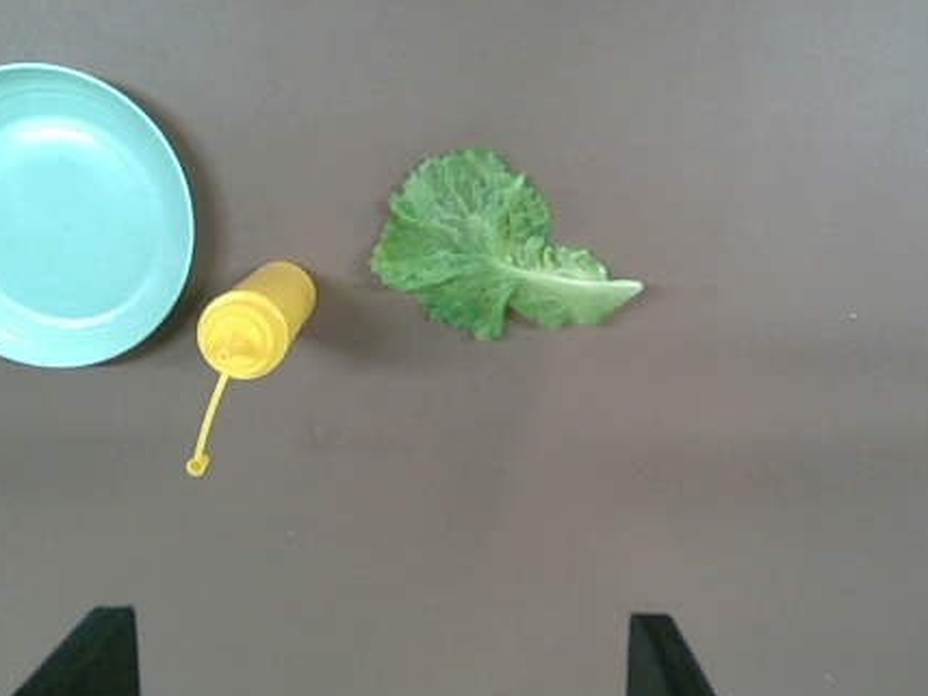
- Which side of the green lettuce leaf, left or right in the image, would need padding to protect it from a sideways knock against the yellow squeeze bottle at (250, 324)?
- left
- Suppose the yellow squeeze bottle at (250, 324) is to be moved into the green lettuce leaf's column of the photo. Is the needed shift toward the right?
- yes
